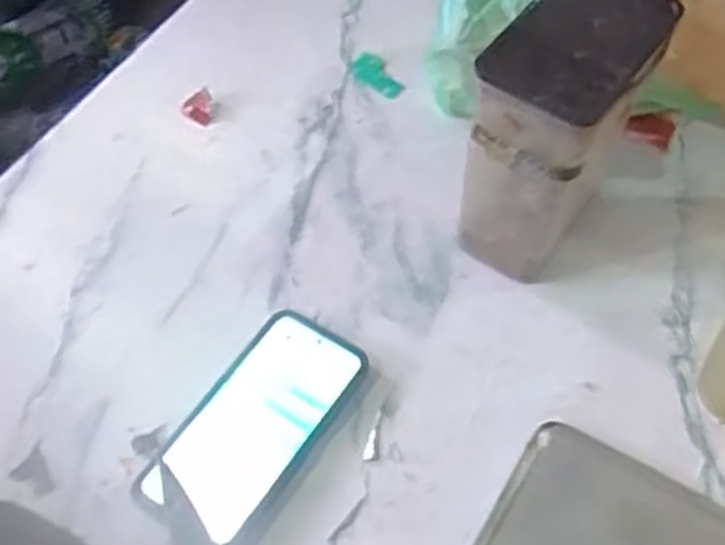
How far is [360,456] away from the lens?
23.08 inches

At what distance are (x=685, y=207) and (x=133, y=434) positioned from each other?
0.463 metres

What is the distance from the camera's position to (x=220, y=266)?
68.0 cm

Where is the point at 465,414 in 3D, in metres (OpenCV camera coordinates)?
(0.070, 0.097, 0.607)

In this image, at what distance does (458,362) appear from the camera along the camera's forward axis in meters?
0.633

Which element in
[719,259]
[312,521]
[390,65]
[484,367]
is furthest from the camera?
[390,65]

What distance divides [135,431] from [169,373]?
0.047 metres

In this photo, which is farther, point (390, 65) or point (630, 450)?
point (390, 65)

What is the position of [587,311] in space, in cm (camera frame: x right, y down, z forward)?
(16.6, 2.9, 65.5)

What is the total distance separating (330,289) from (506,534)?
218 mm

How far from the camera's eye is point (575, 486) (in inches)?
22.83

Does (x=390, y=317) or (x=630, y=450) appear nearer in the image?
(x=630, y=450)

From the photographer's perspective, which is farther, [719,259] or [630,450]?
[719,259]

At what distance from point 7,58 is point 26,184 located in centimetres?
97.1

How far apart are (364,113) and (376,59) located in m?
0.064

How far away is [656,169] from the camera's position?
28.68 inches

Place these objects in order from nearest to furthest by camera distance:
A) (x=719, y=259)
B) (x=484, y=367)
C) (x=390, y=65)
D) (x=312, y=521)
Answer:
(x=312, y=521) → (x=484, y=367) → (x=719, y=259) → (x=390, y=65)

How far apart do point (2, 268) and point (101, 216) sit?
0.083m

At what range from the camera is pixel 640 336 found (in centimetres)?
64.3

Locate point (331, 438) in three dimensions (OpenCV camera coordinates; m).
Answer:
(-0.020, 0.110, 0.588)

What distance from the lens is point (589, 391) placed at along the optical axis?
617 millimetres

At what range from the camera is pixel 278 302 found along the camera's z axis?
67.0 cm

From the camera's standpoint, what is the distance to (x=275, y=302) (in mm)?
670
